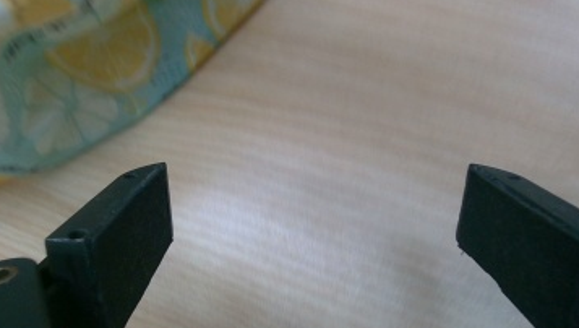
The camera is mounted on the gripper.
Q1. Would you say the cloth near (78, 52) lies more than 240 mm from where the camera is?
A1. no

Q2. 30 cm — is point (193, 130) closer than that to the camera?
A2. yes

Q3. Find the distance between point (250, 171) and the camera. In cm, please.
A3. Roughly 15.0 cm.

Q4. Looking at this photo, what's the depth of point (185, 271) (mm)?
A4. I'd say 135 mm.

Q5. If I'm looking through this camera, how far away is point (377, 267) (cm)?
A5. About 12.8 cm.

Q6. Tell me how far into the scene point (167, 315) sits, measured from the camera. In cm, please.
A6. 12.9 cm.

